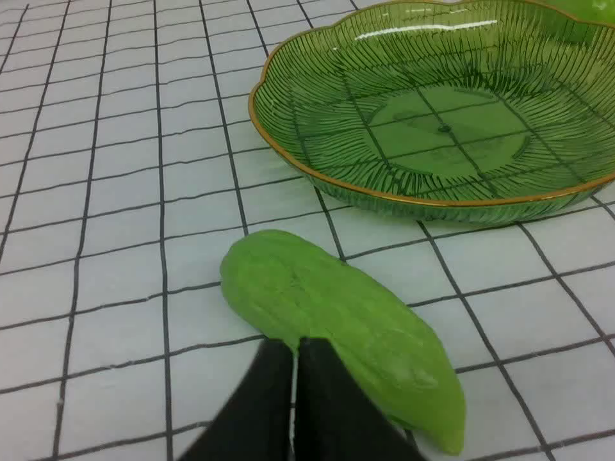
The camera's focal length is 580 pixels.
How far into the scene is the green plate located at (286, 154), counting from the camera? No need to be exact. Answer: 0.31 m
How far into the scene is the blunt vegetable located at (330, 321), counting from the camera? No need to be exact. Answer: 0.23 m
How far into the scene is the surface at (108, 261), counting from the camera? No need to be exact. Answer: 0.32 m
How far into the scene is the surface at (414, 22), counting from the camera? No need to be exact. Answer: 0.43 m
